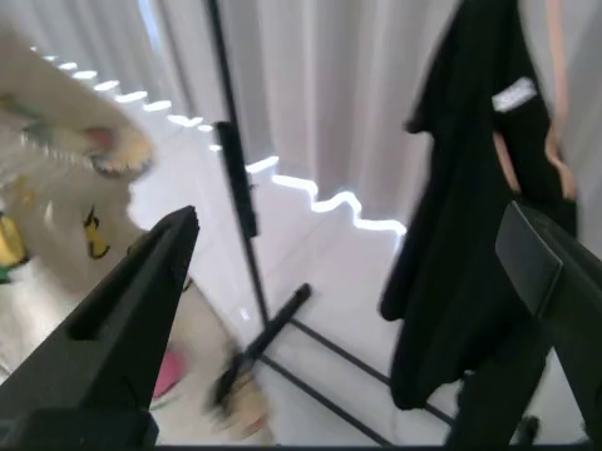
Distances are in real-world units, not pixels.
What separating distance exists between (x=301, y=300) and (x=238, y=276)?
245 millimetres

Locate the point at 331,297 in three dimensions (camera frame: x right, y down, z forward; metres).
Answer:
(0.102, 0.236, 1.328)

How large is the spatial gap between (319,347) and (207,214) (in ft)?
2.23

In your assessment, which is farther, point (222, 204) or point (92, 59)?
point (92, 59)

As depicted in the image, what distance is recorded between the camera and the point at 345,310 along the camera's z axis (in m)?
1.30

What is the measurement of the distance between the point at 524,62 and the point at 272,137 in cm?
130.4

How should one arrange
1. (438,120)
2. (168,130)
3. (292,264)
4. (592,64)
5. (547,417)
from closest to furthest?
(438,120) → (592,64) → (547,417) → (292,264) → (168,130)

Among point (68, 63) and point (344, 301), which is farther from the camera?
point (68, 63)

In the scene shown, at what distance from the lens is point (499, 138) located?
0.38m

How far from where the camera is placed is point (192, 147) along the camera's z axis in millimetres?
1824

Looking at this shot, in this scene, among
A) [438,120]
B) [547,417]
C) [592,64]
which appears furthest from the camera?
[547,417]

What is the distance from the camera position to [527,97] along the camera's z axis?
1.123ft

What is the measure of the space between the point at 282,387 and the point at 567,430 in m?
0.77

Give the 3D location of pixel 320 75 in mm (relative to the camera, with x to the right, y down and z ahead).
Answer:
(62, -468, 1270)

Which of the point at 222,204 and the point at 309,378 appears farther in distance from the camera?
the point at 222,204

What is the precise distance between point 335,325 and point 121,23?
1.56 metres

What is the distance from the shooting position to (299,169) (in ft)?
5.33

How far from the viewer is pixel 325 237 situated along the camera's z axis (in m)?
1.47

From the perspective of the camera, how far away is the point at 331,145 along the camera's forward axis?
145.5 centimetres

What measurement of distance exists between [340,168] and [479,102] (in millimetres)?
1115

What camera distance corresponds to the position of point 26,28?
2294 millimetres

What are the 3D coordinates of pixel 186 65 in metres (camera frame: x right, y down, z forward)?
(-0.472, -0.661, 1.700)

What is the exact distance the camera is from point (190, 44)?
1.59 metres
